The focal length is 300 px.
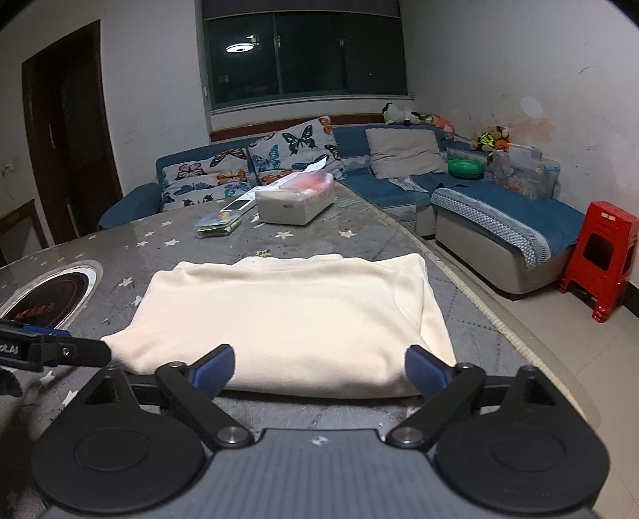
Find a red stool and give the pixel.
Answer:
(603, 259)

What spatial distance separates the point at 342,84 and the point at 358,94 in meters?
0.212

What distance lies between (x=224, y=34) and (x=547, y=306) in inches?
128.64

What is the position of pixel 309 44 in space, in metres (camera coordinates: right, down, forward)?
(-0.095, -2.270, 2.258)

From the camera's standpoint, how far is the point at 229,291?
0.266m

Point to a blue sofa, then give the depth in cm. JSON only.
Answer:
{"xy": [498, 215], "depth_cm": 123.0}

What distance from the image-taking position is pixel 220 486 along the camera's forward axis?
40 millimetres

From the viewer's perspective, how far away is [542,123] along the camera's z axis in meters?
1.336

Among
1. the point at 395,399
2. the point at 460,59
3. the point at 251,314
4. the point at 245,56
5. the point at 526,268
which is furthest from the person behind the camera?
the point at 245,56

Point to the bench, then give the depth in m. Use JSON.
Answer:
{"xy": [358, 238], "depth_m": 0.387}

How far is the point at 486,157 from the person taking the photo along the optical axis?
1.724 meters

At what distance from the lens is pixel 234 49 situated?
2.105 meters

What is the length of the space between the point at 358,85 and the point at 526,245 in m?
2.429

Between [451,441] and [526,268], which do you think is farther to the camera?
[526,268]

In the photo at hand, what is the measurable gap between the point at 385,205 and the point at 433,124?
1249 millimetres

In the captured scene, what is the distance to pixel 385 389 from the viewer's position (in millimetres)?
169

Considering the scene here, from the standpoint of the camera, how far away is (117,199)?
74.56 inches

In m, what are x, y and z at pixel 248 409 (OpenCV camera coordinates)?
(-0.047, 0.088, 0.180)

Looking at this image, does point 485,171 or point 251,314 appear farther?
point 485,171

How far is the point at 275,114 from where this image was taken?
230.1 centimetres
